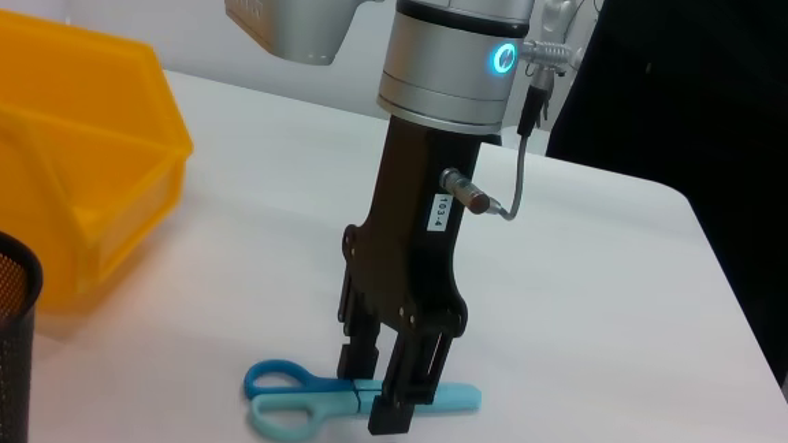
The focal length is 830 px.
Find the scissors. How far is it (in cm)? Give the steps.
Pixel: (320, 398)
Endpoints: (245, 393), (352, 416)
Size in the image = sqrt((352 - 245)^2 + (416 - 393)^2) = 109 px
Real size: about 5.4 cm
Depth = focal length * real size / size in the image = 830 * 5.4 / 109 = 41.1 cm
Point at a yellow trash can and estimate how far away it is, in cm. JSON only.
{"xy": [86, 140], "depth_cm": 53.4}
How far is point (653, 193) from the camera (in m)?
0.755
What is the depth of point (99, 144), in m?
0.533
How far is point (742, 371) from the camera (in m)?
0.515
